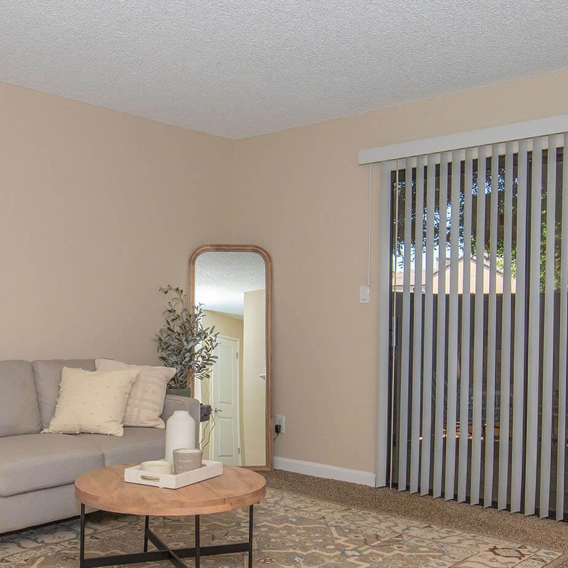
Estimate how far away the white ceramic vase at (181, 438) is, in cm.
339.5
